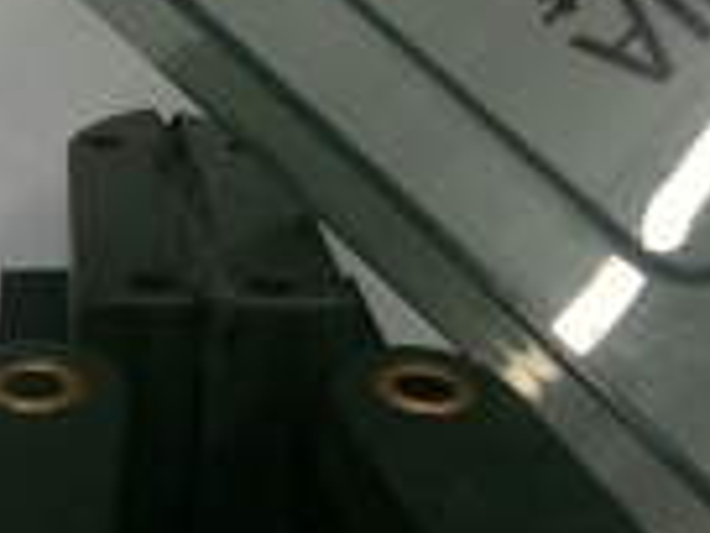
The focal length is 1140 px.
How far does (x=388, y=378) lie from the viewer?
3.24 inches

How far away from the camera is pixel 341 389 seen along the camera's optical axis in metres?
0.080

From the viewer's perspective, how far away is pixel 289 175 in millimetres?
105

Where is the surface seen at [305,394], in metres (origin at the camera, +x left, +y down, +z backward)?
(0.004, 0.010, -0.087)

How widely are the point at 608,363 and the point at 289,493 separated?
0.031m

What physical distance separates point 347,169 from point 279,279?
0.070ft

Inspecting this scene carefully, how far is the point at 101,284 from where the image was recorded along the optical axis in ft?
0.277

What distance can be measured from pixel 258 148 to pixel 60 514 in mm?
51

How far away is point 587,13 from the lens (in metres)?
0.112

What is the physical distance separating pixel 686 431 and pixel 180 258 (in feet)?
0.144

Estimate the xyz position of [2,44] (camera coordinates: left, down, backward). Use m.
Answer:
(0.038, -0.024, -0.119)

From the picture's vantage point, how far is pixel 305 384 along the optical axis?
0.284 feet

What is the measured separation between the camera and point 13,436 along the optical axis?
2.76 inches

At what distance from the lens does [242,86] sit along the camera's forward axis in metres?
0.109

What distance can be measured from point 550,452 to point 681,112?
0.045 metres

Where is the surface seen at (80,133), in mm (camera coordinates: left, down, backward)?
(27, -13, -111)

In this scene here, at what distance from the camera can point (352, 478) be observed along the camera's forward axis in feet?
0.250
